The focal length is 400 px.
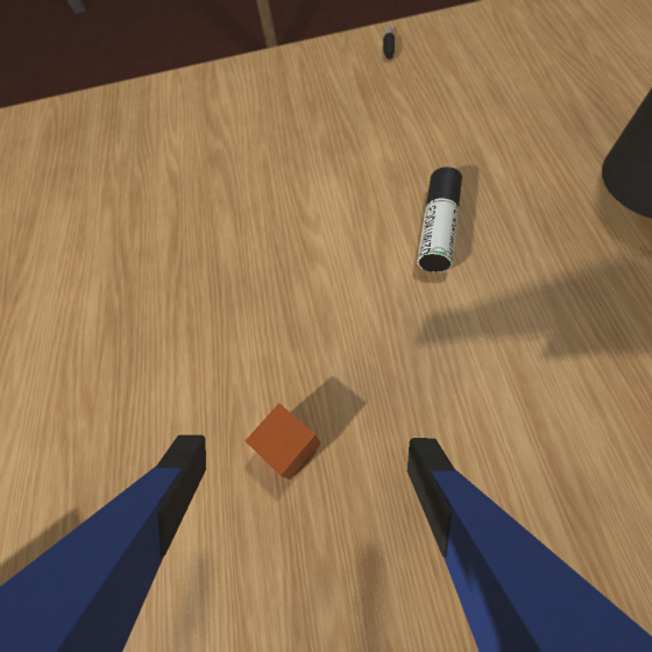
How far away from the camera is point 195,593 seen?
7.58 inches

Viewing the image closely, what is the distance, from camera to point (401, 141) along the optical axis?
306 millimetres

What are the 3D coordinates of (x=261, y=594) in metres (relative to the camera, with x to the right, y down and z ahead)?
(-0.031, 0.128, 0.190)

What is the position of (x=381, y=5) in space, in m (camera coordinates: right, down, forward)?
(0.228, -1.324, 1.644)

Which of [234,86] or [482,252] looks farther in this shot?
[234,86]

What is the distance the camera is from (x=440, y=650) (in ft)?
0.570

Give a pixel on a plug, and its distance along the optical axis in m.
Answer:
[389, 43], 0.342 m

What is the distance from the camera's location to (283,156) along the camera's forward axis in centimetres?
31.2

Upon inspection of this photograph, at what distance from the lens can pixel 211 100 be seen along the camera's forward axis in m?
0.351

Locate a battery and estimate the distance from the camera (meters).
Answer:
(440, 220), 0.245 meters

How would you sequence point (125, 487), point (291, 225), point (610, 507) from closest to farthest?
point (610, 507) → point (125, 487) → point (291, 225)

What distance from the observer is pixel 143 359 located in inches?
9.82

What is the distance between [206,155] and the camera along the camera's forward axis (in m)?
0.322

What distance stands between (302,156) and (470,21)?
21.3 cm

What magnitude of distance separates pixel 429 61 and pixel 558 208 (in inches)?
7.14

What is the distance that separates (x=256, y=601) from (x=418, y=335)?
6.29 inches

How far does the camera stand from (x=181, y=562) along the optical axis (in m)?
0.199

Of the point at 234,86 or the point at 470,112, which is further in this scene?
the point at 234,86

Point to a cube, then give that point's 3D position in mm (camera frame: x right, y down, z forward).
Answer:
[283, 441], at (-21, 56, 194)

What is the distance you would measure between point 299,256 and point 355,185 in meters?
0.072
